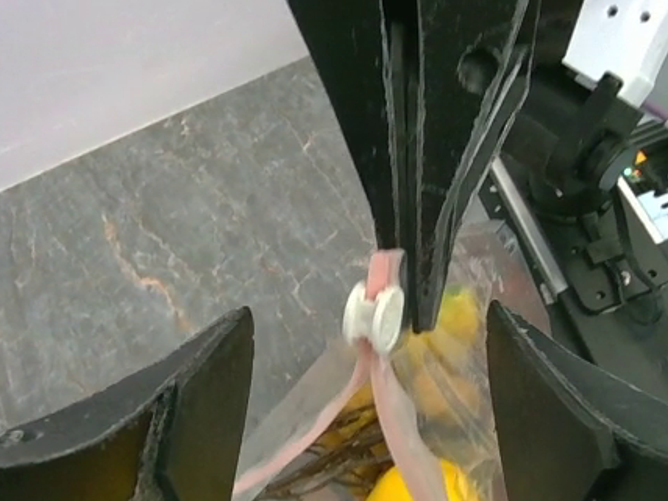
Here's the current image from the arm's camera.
Find the depth of the surface at [581, 86]. Answer: 13.8 inches
Quick sanity check: the surface at [369, 99] more than 8.6 inches out from the camera? Write 1 for yes and 0 for no. Answer: 0
At what distance from the camera does the surface at [586, 248] appear? Answer: 17.6 inches
